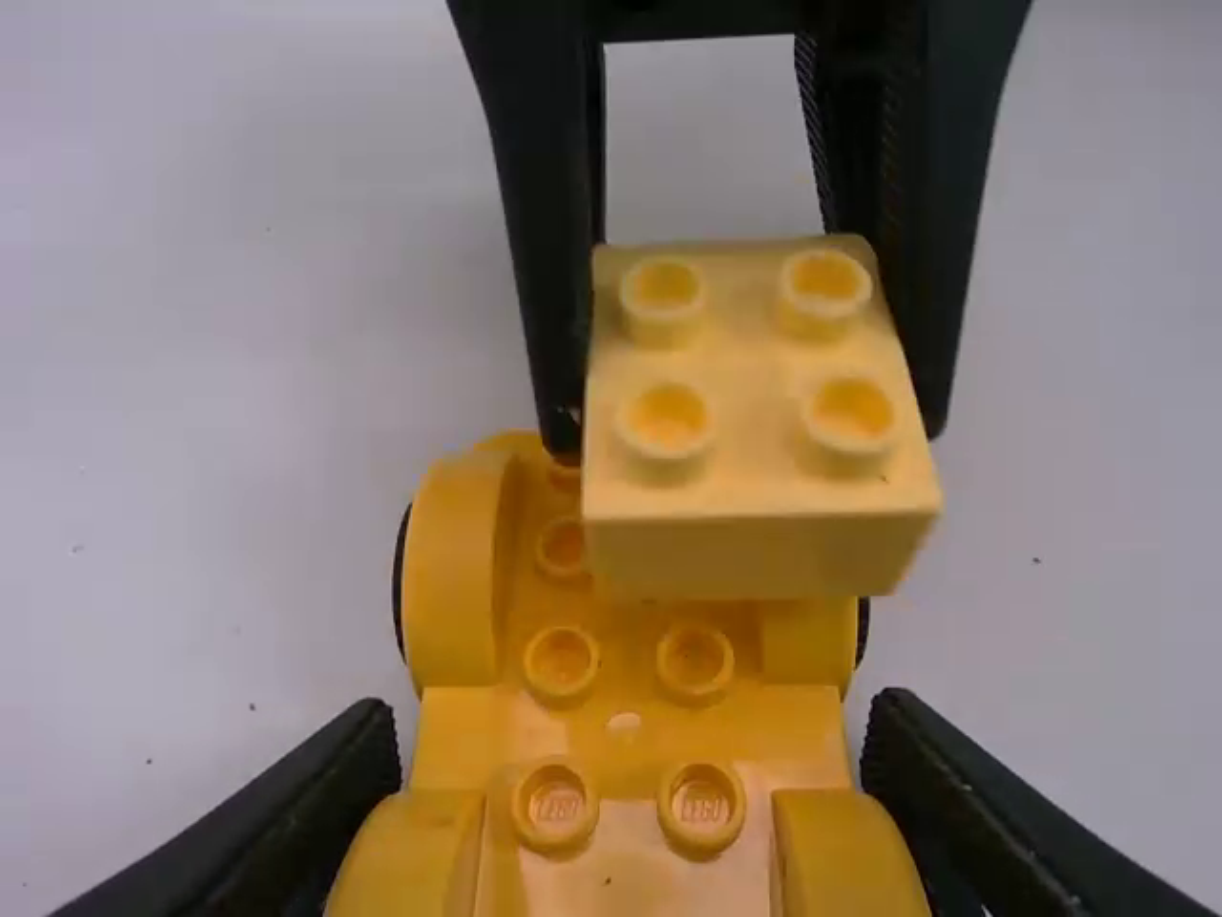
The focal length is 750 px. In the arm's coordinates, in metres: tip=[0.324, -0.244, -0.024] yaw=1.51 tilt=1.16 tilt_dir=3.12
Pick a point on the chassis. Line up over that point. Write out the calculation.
Chassis: pixel (625, 726)
Where the gripper would land: (631, 736)
Error right in the picture ≈ 0.000 m
Error up in the picture ≈ -0.002 m
Picture right, in the arm's axes = (cos(yaw), sin(yaw)) = (cos(1.51), sin(1.51)) = (0.061, 0.998)
Picture up, in the arm's axes = (-sin(yaw), cos(yaw)) = (-0.998, 0.061)
Move = error right · picture right + error up · picture up = 0.000 · (0.061, 0.998) + (-0.002) · (-0.998, 0.061) = (0.002, 0.000) m
Goal = tip + move = (0.324, -0.244) + (0.002, 0.000) = (0.326, -0.244) m
Length of the move = √(0.002² + 0.000²) = 0.002 m
Lined up to begin with (within 0.02 m)? 0.002 < 0.02, so yes
